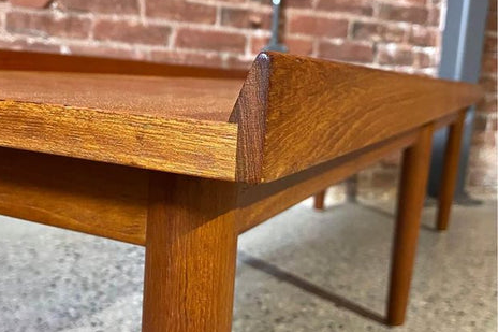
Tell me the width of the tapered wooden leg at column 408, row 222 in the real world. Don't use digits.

four centimetres

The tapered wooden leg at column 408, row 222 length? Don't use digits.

thirty-four centimetres

